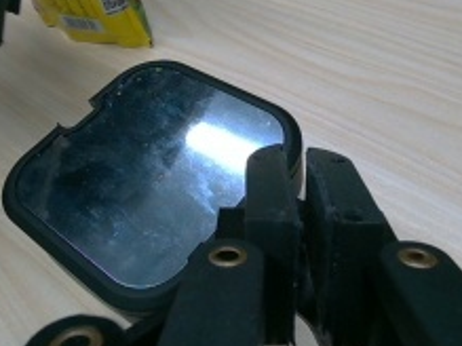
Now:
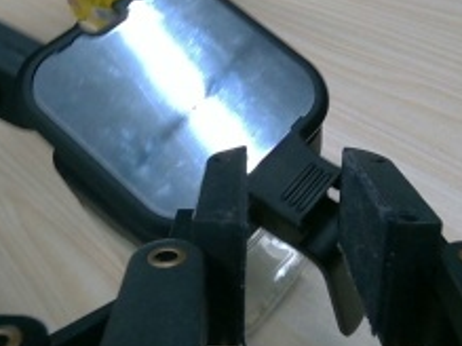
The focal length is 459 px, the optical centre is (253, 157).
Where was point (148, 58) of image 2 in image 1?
moved
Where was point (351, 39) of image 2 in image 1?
[333, 38]
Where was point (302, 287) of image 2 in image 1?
hidden
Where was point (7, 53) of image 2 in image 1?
moved
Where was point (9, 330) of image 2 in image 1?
on the gripper
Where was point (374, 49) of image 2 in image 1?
[357, 49]
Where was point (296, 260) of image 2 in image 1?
hidden
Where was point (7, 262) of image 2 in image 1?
out of view
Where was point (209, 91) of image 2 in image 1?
moved
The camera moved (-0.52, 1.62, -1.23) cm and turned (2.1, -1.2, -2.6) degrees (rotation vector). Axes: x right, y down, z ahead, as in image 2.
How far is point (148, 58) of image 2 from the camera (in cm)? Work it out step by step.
Match in image 1: it moved, so can't triangulate
Depth: about 13.8 cm
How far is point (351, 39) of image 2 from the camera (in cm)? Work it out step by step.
Match in image 1: (333, 38)
Lens distortion: small
With the camera's turn undone = (333, 38) rotated by (-2.1, 1.2, 2.6) degrees = (347, 59)
Parallax in y = 59 - 39 = 20 px
Pixels from centre = 59 - 157 = -98 px
Depth = (focal length * move down - pixels from centre * move ahead) / parallax = (459 * 1.62 - (-98) * (-1.23)) / 20 = (743.58 - 120.54) / 20 = 623.04 / 20 = 31.2 cm
